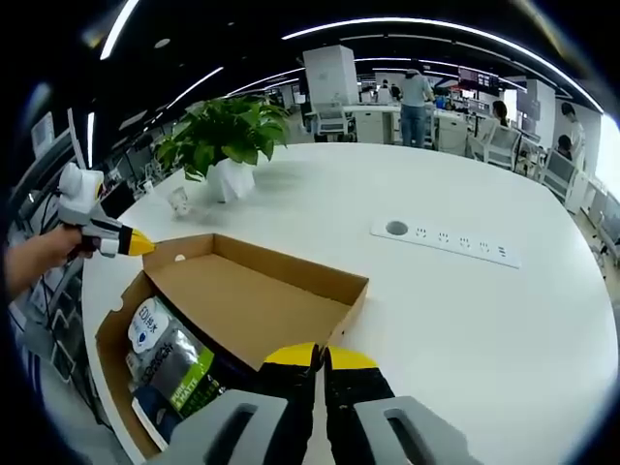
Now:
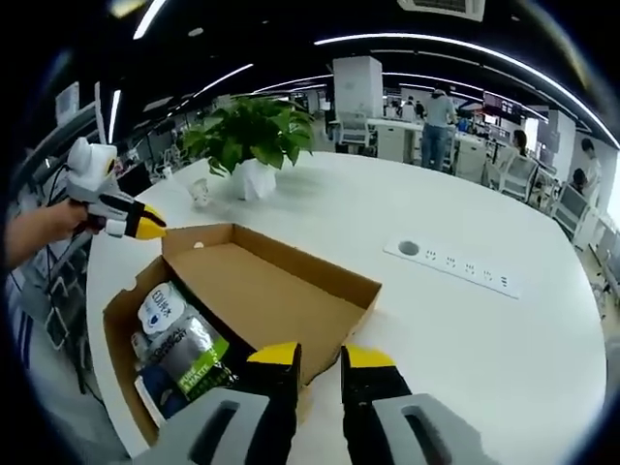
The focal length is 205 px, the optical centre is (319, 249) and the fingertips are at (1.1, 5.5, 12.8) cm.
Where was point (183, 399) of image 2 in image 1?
[176, 417]
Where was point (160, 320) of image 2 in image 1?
[147, 337]
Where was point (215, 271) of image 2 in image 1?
[196, 280]
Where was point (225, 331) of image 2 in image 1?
[208, 342]
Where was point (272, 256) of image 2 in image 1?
[254, 262]
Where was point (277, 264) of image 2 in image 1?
[259, 271]
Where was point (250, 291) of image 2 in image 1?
[232, 296]
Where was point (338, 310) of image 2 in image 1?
[323, 310]
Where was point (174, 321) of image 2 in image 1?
[160, 336]
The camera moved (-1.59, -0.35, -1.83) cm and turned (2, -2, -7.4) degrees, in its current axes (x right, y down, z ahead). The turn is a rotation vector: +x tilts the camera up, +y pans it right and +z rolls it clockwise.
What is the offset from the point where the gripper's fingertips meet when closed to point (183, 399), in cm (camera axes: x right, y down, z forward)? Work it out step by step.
Match in image 1: (176, 417)
Lens distortion: too large to triangulate
Estimated depth ≈ 12.0 cm
Right of the camera ≈ -12.8 cm
Down from the camera ≈ 14.1 cm
From the fingertips = (right, down, depth) − fingertips = (-12.8, 14.1, 12.0) − (1.1, 5.5, 12.8) = (-13.9, 8.6, -0.8) cm
If I closed now, would that point be between the fingertips? no
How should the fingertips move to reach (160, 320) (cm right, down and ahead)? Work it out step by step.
Match in image 1: (147, 337)
Lens distortion: too large to triangulate
Estimated depth ≈ 18.8 cm
Right of the camera ≈ -20.0 cm
Down from the camera ≈ 8.9 cm
From the fingertips = (right, down, depth) − fingertips = (-20.0, 8.9, 18.8) − (1.1, 5.5, 12.8) = (-21.1, 3.4, 6.0) cm
If I closed now, would that point be between the fingertips? no
